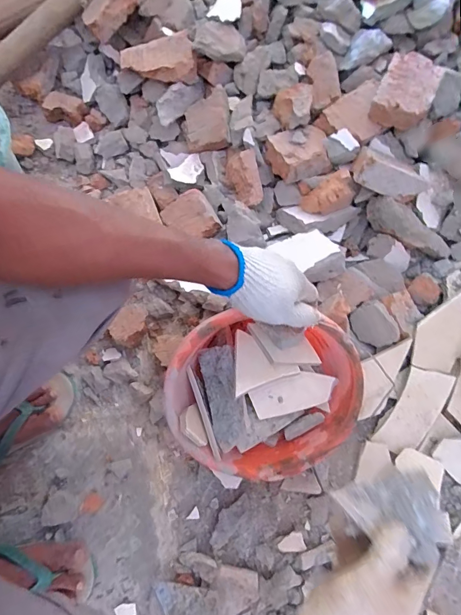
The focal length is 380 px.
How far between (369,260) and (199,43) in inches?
19.71

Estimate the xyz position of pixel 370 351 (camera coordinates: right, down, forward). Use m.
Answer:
(0.233, 0.073, 0.634)

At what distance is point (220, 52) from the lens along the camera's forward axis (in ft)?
2.285

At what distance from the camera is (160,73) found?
71.9cm

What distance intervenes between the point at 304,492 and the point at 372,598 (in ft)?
0.859

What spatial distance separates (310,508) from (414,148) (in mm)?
623

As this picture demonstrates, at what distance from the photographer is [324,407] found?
1.730 feet

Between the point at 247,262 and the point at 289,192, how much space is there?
350 millimetres

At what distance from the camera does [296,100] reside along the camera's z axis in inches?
25.52

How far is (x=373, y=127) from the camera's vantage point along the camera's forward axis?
25.31 inches

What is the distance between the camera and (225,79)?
0.743 metres

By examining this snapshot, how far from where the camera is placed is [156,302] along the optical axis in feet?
2.240

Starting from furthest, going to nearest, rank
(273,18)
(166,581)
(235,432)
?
(273,18) → (166,581) → (235,432)

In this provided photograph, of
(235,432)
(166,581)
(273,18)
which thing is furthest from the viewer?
(273,18)

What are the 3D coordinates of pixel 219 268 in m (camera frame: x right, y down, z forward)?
(-0.011, -0.037, 0.361)

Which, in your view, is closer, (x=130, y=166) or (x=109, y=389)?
(x=109, y=389)

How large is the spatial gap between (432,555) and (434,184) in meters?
0.555

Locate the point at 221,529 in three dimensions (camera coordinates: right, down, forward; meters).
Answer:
(-0.014, 0.337, 0.573)

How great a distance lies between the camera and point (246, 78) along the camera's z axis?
0.714m

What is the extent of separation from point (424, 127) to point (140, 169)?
0.521 meters

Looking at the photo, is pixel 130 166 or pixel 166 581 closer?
pixel 166 581

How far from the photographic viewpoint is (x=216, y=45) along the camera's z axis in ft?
2.252

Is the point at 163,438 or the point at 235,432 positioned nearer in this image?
the point at 235,432
